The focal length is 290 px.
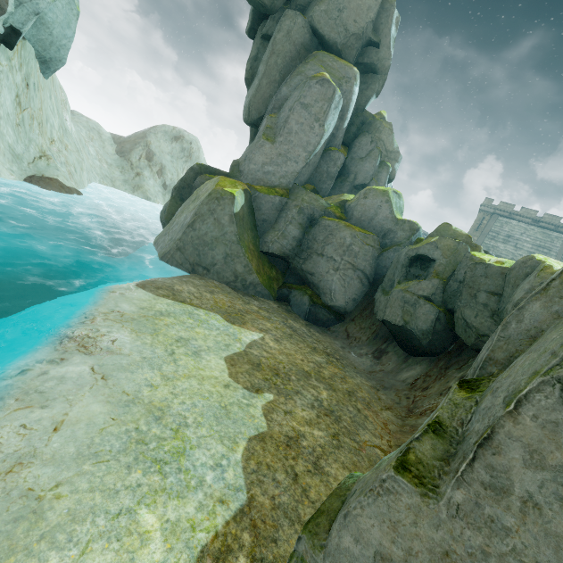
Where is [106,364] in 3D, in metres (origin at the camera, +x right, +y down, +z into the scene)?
(-3.80, 1.80, 6.19)

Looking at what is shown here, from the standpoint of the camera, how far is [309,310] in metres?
16.2

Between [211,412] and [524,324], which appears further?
[211,412]

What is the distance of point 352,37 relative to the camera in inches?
793

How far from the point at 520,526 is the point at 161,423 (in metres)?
5.26

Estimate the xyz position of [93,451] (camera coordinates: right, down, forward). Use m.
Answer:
(-2.82, 2.55, 4.26)

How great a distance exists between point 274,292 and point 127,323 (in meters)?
10.3

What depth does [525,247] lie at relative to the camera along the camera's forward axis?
41.6 meters

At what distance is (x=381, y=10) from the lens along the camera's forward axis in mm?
20591

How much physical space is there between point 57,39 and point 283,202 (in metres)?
21.4

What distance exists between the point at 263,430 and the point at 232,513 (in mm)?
2054

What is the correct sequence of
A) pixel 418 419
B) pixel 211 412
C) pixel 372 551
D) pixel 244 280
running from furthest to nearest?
pixel 244 280, pixel 418 419, pixel 211 412, pixel 372 551

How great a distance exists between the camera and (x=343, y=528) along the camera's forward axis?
2.39 metres

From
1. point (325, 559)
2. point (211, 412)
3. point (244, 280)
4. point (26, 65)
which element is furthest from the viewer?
point (26, 65)

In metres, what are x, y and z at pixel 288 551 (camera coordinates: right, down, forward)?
(0.10, 3.88, 4.09)

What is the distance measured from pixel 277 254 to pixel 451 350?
33.5 ft

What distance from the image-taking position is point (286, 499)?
193 inches

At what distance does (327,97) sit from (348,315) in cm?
1396

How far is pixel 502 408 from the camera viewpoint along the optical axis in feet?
6.16

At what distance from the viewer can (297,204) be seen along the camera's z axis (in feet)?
57.5

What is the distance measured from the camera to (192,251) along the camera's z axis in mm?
15734

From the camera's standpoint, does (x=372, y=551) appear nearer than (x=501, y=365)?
Yes

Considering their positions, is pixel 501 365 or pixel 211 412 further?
pixel 211 412
